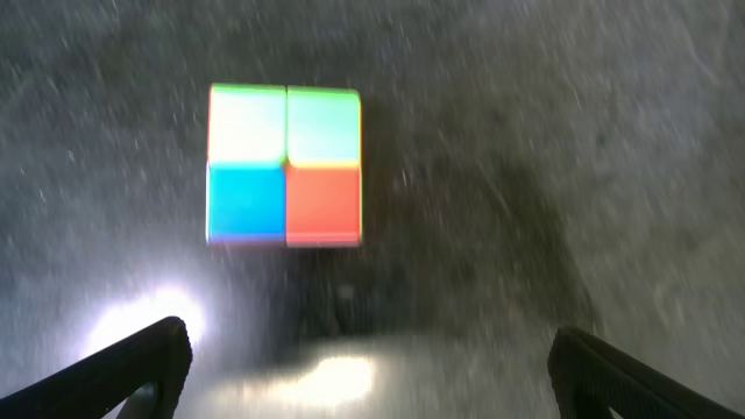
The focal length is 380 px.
- hand move to the colour cube: 2.9 cm to the left, 3.8 cm up and 4.7 cm forward
